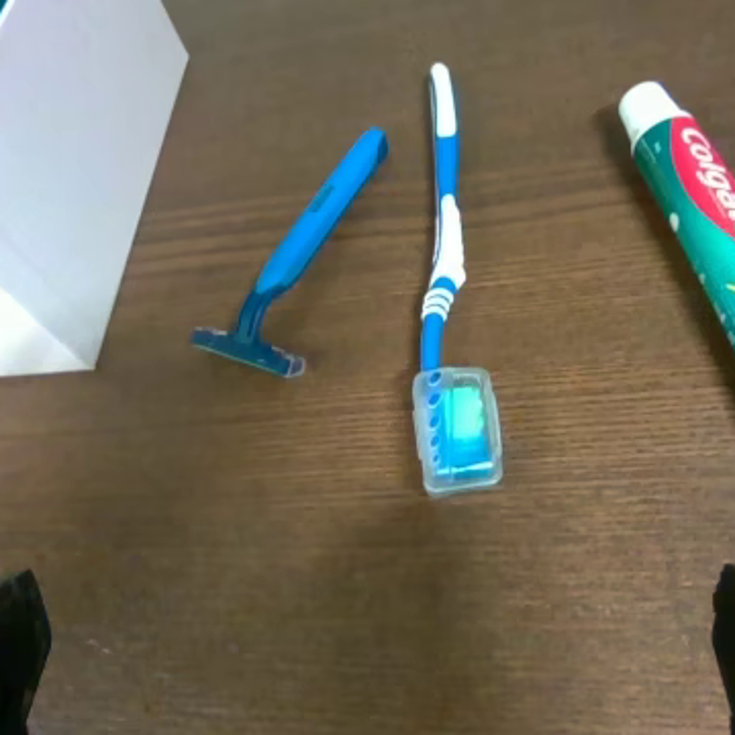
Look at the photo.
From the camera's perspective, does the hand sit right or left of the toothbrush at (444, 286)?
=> Left
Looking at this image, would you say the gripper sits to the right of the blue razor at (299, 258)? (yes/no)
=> Yes
